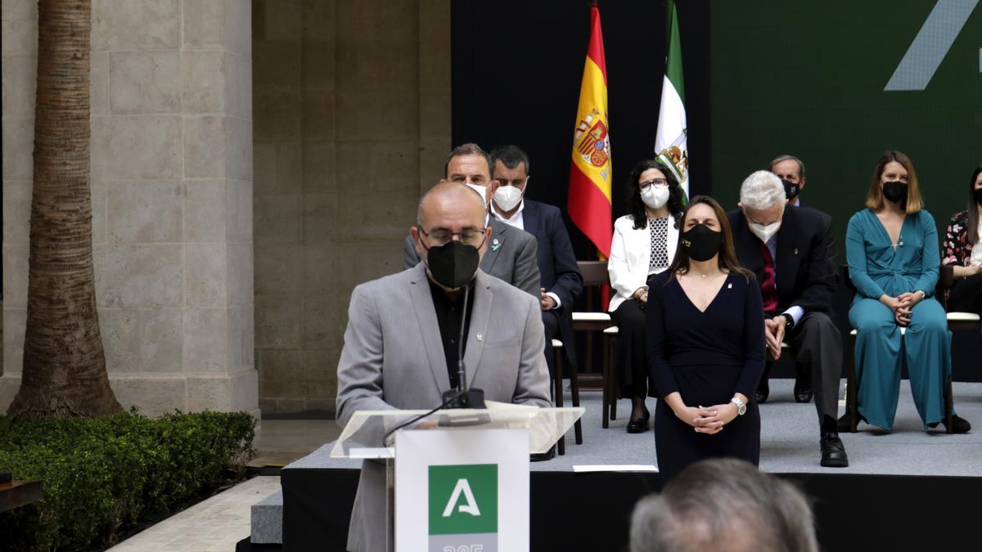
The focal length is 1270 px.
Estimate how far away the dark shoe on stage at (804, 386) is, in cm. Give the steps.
Opposite edges: (799, 364), (803, 403)
Physical size ≈ 23.0 cm
Size in the image = sqrt((803 - 799)^2 + (403 - 364)^2) = 39 px
Distance from the camera = focal length * physical size / size in the image = 1270 * 23.0 / 39 = 749.0 cm
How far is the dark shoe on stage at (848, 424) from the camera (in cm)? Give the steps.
Opposite edges: (837, 421), (862, 421)
Physical size ≈ 12.4 cm
Size in the image = 862 - 837 = 25 px
Distance from the camera = focal length * physical size / size in the image = 1270 * 12.4 / 25 = 629.9 cm
